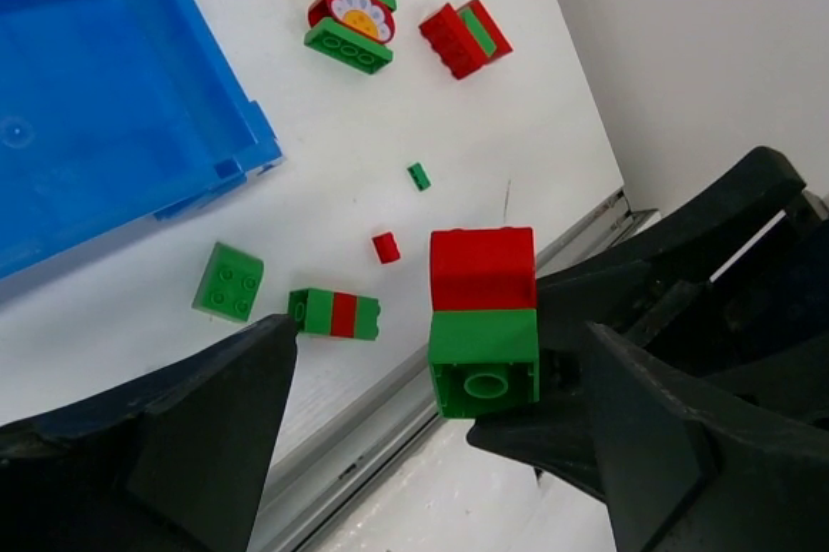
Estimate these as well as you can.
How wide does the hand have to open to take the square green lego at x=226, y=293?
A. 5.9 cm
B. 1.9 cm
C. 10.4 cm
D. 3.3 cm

D.

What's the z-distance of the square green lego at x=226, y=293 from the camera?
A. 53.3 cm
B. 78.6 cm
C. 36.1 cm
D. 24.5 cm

C.

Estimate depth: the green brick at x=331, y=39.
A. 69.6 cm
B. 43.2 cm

B.

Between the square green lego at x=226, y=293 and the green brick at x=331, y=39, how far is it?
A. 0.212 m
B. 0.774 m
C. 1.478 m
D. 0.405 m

A.

